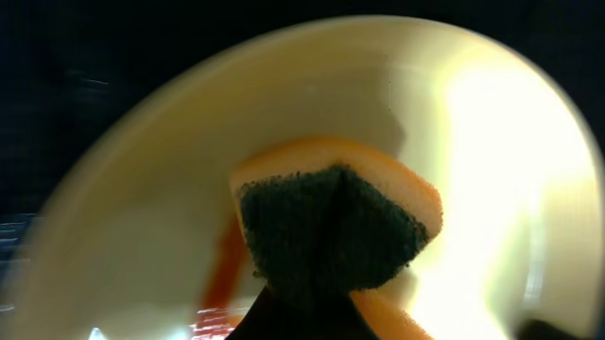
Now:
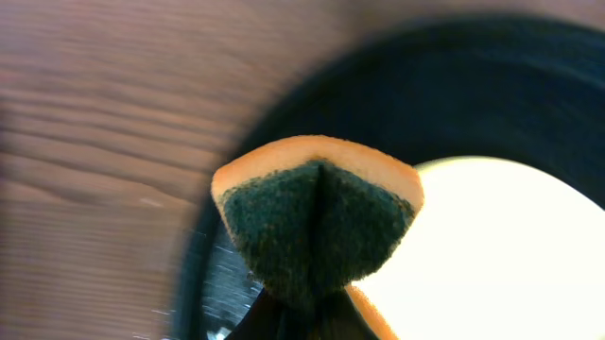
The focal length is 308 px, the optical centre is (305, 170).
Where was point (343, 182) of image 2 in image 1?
moved
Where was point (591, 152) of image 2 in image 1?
[590, 36]
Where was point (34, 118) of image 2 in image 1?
out of view
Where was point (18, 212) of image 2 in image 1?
out of view
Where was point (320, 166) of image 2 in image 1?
moved
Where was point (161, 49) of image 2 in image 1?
out of view
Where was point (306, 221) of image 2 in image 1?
on the gripper
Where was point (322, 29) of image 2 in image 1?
out of view
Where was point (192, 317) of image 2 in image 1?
out of view
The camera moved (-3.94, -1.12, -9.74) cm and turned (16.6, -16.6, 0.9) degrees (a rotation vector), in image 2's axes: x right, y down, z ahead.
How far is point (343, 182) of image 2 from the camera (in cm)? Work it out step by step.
Match in image 1: it moved, so can't triangulate
Estimated depth ≈ 6.6 cm
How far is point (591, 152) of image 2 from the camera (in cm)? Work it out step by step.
Match in image 1: (590, 36)
Lens distortion: small
Corrected for the turn = (590, 36) rotated by (-16.6, 16.6, -0.9) degrees = (771, 95)
Parallax in x = 771 − 591 = 180 px
Pixels from centre = 771 − 305 = 466 px
Depth = (focal length × move right − pixels from centre × move ahead) ÷ parallax = (308 × (-3.94) − 466 × (-9.74)) ÷ 180 = (-1213.52 − (-4538.84)) ÷ 180 = 3325.32 ÷ 180 = 18.5 cm
